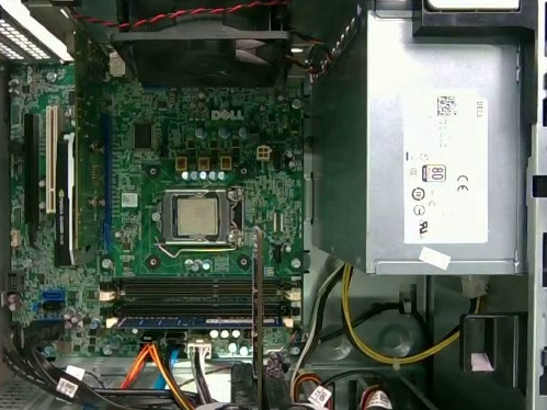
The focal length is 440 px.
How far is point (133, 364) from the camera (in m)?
0.323
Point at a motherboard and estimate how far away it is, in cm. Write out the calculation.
Location: (145, 186)
Edges: (11, 195), (303, 203)
Apparent span = sqrt((303 - 11)^2 + (203 - 195)^2) = 292 px
Physical span: about 24.1 cm
Depth = focal length * physical span / apparent span = 440 * 24.1 / 292 = 36.3 cm
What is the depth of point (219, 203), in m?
0.354
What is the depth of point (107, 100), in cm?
35.7
